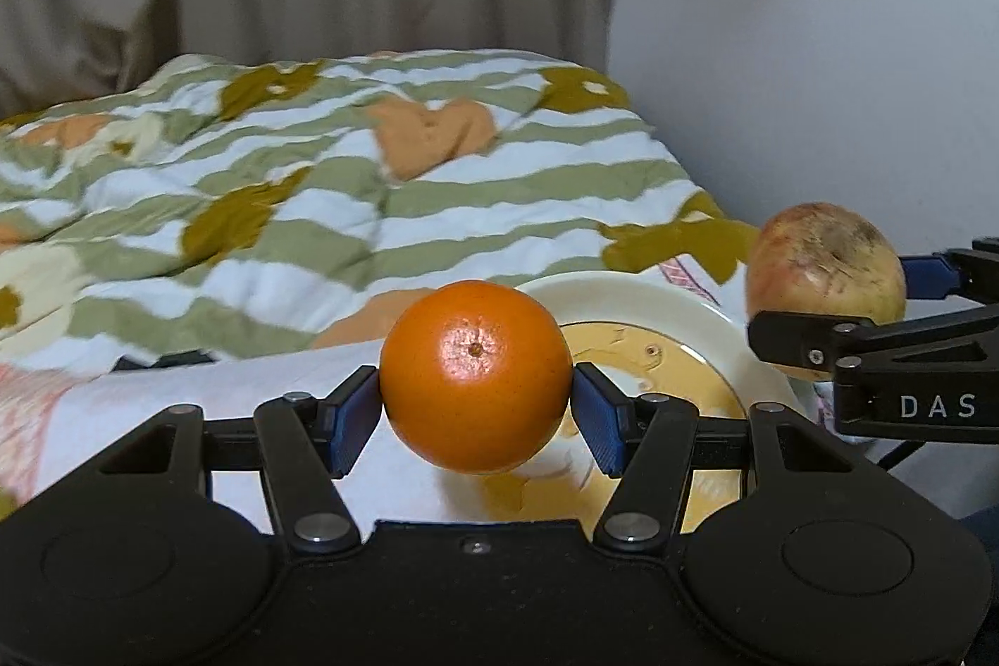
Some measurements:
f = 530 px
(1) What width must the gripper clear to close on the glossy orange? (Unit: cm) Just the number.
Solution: 5.1
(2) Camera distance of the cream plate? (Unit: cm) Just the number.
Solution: 31.4
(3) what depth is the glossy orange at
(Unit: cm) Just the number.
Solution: 12.6
